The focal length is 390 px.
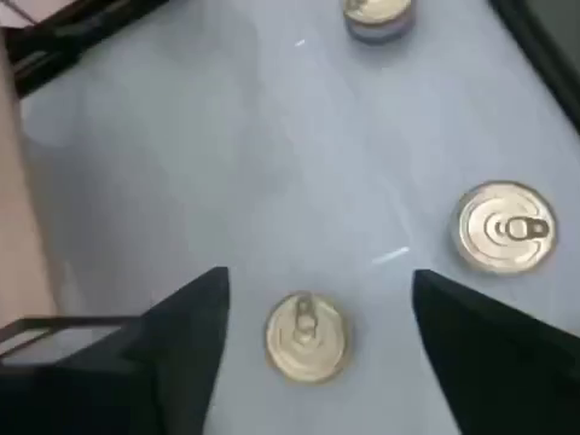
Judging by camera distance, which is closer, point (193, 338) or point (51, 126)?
point (193, 338)

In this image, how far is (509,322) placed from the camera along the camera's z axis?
7.6 cm

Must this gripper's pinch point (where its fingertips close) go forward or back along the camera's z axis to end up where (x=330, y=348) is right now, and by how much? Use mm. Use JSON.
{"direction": "forward", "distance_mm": 245}

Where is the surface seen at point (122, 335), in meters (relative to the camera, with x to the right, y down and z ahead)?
(-0.029, 0.020, 0.066)

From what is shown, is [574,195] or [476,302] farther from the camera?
[574,195]

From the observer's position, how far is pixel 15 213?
13.58 inches

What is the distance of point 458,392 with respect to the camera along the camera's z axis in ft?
0.273

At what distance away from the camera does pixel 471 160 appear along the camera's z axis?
1.318ft

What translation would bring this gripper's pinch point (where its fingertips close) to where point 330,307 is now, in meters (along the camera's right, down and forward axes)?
(0.028, 0.064, 0.254)

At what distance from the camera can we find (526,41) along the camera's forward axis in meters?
0.405

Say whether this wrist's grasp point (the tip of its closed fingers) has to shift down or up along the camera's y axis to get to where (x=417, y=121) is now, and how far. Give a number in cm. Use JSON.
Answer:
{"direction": "up", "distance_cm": 12.3}

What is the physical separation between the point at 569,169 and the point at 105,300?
52.6 cm

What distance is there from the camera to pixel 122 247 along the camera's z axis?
484 millimetres

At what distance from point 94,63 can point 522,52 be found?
21.71 inches

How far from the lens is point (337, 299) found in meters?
0.407

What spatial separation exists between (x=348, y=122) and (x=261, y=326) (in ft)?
0.808

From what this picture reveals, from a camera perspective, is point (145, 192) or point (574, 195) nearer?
point (574, 195)

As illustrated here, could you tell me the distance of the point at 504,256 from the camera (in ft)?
1.096

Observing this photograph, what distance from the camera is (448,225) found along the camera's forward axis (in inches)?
15.50

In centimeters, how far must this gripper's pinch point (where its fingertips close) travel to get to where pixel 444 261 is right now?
31.4

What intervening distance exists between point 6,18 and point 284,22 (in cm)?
36.3

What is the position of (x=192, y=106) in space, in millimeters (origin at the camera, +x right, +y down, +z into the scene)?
(-126, -142, 502)

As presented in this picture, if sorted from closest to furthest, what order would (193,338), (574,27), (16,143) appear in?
(193,338)
(16,143)
(574,27)

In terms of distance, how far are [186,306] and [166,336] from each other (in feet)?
0.041

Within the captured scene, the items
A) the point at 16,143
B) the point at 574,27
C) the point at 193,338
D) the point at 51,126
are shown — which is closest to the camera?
the point at 193,338

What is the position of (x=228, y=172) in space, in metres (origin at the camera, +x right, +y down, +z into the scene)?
(-0.074, -0.054, 0.469)

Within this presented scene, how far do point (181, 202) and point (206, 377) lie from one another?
16.24 inches
